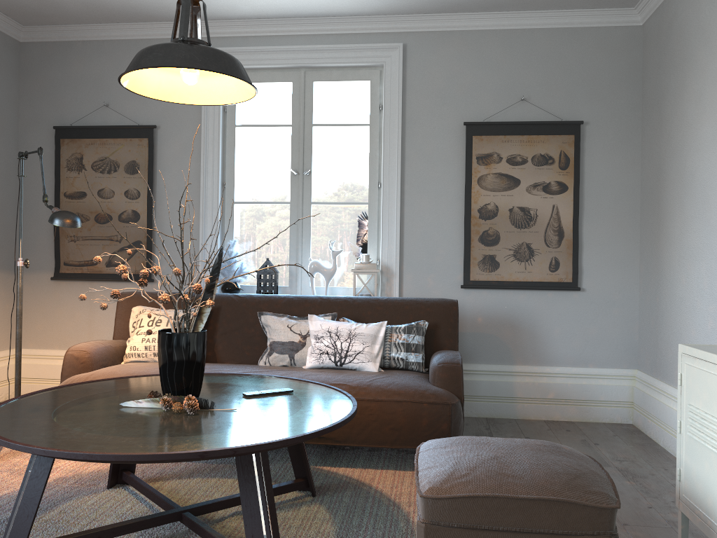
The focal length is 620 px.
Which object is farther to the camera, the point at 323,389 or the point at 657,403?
the point at 657,403

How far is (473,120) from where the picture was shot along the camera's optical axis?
14.0 feet

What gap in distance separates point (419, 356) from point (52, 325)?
284cm

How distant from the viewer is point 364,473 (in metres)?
3.00

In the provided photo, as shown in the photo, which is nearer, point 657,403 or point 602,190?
point 657,403

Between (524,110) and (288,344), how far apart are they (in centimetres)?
226

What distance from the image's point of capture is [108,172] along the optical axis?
14.9ft

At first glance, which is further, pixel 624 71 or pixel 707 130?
pixel 624 71

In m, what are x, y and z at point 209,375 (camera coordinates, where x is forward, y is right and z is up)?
(2.90, -0.69, -0.52)

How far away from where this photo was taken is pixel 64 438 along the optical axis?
1.82m

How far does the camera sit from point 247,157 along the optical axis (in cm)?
450

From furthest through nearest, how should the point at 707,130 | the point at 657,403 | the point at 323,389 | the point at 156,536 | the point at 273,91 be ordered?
1. the point at 273,91
2. the point at 657,403
3. the point at 707,130
4. the point at 323,389
5. the point at 156,536

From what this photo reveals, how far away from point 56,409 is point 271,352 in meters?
1.48

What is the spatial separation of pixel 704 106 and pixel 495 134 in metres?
1.33

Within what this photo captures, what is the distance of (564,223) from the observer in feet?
13.7

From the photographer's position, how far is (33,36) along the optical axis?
461 cm

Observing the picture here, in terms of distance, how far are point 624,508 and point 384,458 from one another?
1.16 meters

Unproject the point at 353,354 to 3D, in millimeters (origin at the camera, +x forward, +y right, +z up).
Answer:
(3389, -29, -486)

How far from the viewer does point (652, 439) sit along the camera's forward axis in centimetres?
373

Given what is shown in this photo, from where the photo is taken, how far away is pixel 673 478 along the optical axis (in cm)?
303

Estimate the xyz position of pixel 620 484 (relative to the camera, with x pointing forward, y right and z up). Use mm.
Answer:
(2934, 1236, -1036)

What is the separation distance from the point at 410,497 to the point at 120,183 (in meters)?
3.12

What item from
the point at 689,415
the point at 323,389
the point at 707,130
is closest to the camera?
the point at 689,415
